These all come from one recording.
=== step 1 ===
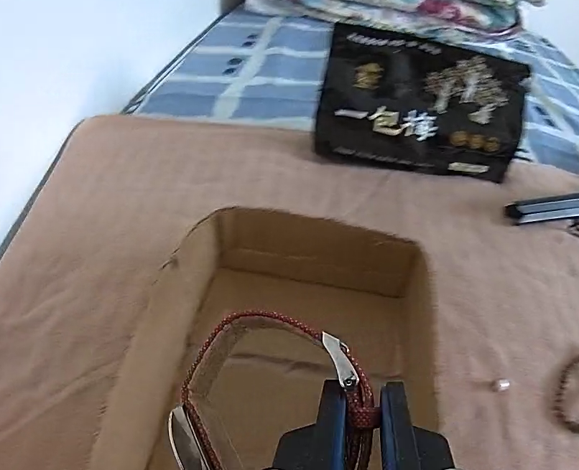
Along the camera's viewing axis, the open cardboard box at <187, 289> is 310mm out.
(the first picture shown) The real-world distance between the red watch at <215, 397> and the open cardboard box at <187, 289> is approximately 79mm.
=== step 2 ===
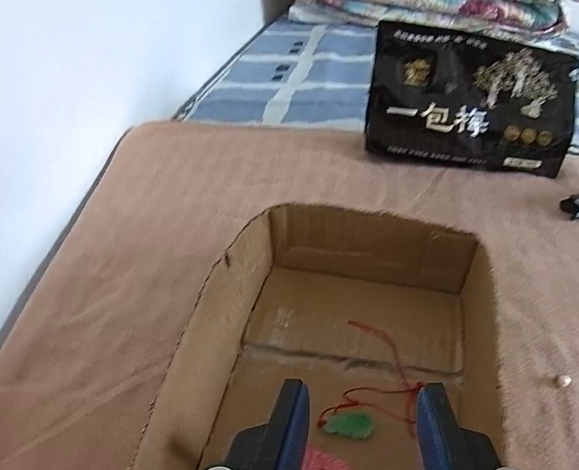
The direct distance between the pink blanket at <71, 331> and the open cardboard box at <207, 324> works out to 140mm.
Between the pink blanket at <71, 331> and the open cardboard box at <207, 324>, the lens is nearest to the open cardboard box.
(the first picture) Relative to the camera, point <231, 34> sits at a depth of 878mm.
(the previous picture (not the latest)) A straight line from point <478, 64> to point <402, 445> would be 450mm long.
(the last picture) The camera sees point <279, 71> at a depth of 758mm.
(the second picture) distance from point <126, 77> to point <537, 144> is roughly 494mm
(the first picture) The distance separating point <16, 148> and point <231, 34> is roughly 610mm.
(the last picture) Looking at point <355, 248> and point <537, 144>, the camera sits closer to point <355, 248>.
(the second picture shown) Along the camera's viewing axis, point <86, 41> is 416mm out.
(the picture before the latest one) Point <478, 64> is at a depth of 425mm.
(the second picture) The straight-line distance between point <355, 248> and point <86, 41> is 364mm.
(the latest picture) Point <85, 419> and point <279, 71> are 655mm apart.
